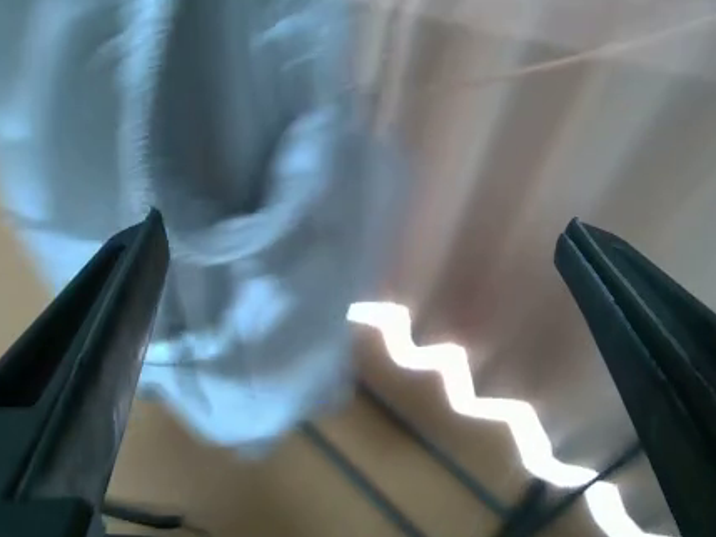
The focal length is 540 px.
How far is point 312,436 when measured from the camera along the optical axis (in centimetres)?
110.1

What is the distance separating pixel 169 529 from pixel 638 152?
0.968 metres

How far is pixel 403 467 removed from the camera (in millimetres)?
1075

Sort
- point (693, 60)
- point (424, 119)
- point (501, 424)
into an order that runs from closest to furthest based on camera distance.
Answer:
point (693, 60) → point (424, 119) → point (501, 424)

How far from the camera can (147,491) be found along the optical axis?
100.5 centimetres

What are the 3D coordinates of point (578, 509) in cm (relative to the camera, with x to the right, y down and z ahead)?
(42.2, 46.3, 106.4)

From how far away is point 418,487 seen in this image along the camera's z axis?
105.3 cm

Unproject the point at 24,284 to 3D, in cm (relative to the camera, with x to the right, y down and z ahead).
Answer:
(-80.8, 3.9, 125.9)

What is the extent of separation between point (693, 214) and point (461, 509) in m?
0.681

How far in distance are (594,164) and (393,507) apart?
71.3 centimetres

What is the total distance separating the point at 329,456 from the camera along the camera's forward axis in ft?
3.526

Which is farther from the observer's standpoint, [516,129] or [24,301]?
[24,301]

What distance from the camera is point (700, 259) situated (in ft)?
2.164

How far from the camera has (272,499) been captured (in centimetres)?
101.6

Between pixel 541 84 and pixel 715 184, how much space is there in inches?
8.90

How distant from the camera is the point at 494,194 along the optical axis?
32.62 inches

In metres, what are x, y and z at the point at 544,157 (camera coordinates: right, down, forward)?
(0.250, -0.148, 0.736)

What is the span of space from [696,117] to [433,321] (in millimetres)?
626

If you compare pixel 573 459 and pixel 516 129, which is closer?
pixel 516 129

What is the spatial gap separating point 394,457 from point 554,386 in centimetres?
34.6

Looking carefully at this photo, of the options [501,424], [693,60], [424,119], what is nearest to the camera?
[693,60]

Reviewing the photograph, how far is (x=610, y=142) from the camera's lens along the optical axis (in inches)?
26.17

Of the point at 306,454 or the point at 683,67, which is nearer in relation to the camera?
the point at 683,67
